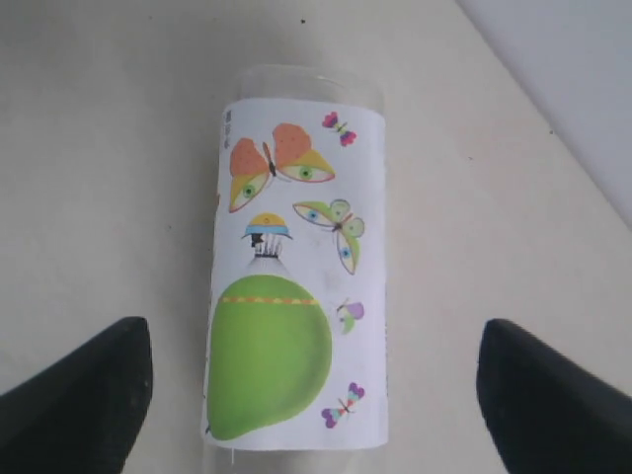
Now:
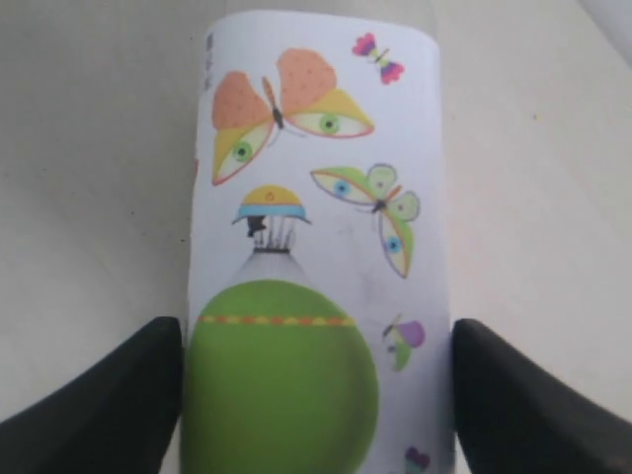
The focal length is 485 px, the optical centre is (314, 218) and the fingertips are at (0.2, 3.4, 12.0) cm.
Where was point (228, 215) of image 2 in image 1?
[239, 232]
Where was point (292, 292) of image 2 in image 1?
[279, 283]
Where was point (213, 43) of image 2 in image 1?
[231, 118]
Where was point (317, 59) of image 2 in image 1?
[299, 130]
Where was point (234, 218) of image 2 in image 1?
[243, 235]
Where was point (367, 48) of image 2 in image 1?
[332, 122]
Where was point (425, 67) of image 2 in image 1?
[371, 134]
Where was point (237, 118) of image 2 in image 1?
[246, 169]
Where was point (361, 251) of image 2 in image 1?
[327, 256]
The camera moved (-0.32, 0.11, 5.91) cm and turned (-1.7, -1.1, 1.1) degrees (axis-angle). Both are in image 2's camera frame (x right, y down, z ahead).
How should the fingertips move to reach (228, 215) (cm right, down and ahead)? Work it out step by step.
Match in image 1: (239, 232)
Lens distortion: small
With the camera's turn undone = (239, 232) rotated by (1.7, 1.1, -1.1) degrees = (249, 219)
Shift in x = 249 - 228 = 21 px
Pixels from centre = 249 - 314 = -65 px
Depth = (focal length * move right - pixels from centre * move ahead) / shift = (485 * (-0.32) - (-65) * 5.91) / 21 = (-155.2 - (-384.15)) / 21 = 228.95 / 21 = 10.9 cm
Right of the camera = (x - centre x) * depth / focal length = (228 - 314) * 10.9 / 485 = -1.9 cm
Down from the camera = (y - centre y) * depth / focal length = (215 - 218) * 10.9 / 485 = -0.1 cm
From the fingertips = (right, down, depth) - fingertips = (-1.9, -0.1, 10.9) - (0.2, 3.4, 12.0) = (-2.1, -3.5, -1.1) cm
Between the fingers? no
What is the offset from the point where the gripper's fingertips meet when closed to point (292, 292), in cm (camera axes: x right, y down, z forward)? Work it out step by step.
Match in image 1: (279, 283)
Lens distortion: small
With the camera's turn undone = (279, 283) rotated by (1.7, 1.1, -1.1) degrees = (290, 269)
Shift in y = 269 - 292 = -23 px
Pixels from centre = 269 - 218 = 51 px
Depth = (focal length * move down - pixels from centre * move ahead) / shift = (485 * 0.11 - 51 * 5.91) / (-23) = (53.35 - 301.41) / (-23) = -248.06 / (-23) = 10.8 cm
Right of the camera = (x - centre x) * depth / focal length = (292 - 314) * 10.8 / 485 = -0.5 cm
Down from the camera = (y - centre y) * depth / focal length = (292 - 218) * 10.8 / 485 = 1.6 cm
From the fingertips = (right, down, depth) - fingertips = (-0.5, 1.6, 10.8) - (0.2, 3.4, 12.0) = (-0.7, -1.8, -1.2) cm
Between the fingers? no
